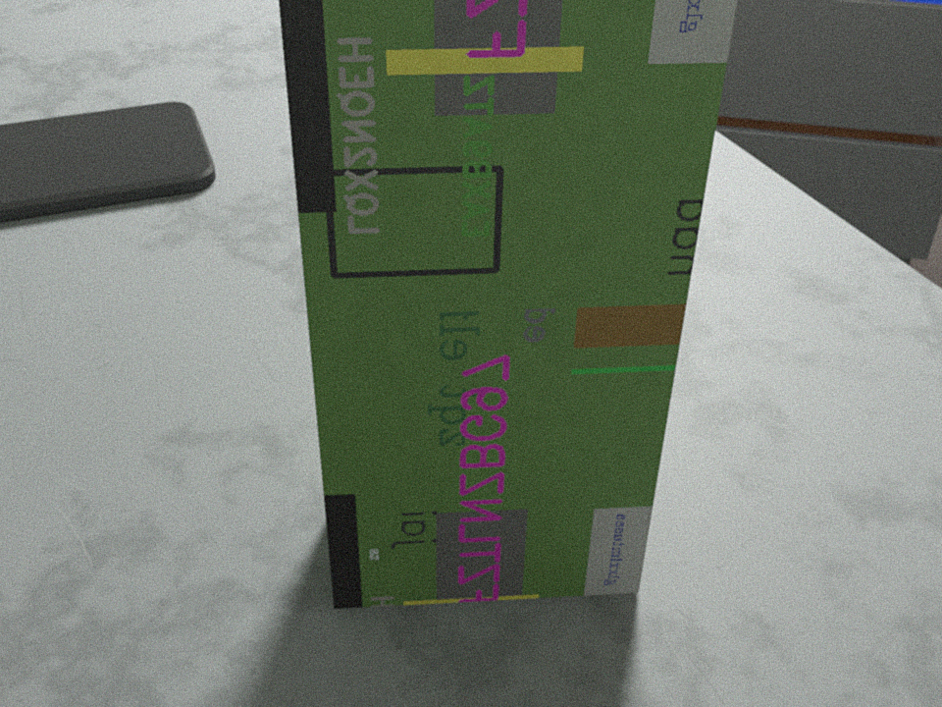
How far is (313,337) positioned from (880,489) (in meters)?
0.190

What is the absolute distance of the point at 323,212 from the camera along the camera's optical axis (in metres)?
0.227

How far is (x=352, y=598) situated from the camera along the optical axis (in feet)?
0.989

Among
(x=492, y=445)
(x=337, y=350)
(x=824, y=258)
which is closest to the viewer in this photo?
(x=337, y=350)

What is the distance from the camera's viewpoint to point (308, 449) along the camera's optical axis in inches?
13.89

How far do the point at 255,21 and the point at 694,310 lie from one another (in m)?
0.326

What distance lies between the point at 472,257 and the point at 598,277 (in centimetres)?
2.8

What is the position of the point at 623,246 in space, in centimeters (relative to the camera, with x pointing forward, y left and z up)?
(23.8, -3.2, 2.2)

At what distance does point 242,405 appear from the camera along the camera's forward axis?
1.209 feet

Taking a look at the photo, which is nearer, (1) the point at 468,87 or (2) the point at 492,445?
(1) the point at 468,87

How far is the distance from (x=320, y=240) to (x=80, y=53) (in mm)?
406

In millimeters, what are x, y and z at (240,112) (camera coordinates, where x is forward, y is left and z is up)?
(530, 107, 112)

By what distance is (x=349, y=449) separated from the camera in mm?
268

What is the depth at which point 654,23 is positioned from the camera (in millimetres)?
208

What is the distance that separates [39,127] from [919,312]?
0.372m

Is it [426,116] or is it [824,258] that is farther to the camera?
[824,258]

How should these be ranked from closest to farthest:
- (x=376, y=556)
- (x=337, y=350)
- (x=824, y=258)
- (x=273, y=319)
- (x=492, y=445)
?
(x=337, y=350)
(x=492, y=445)
(x=376, y=556)
(x=273, y=319)
(x=824, y=258)

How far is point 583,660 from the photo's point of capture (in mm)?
293

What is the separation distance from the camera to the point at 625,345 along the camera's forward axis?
0.836 ft

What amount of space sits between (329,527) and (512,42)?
133 millimetres

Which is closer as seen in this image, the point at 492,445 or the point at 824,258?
the point at 492,445

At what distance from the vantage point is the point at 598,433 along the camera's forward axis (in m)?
0.271

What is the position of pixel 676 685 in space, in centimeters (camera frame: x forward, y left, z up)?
(28.7, -5.2, -8.4)
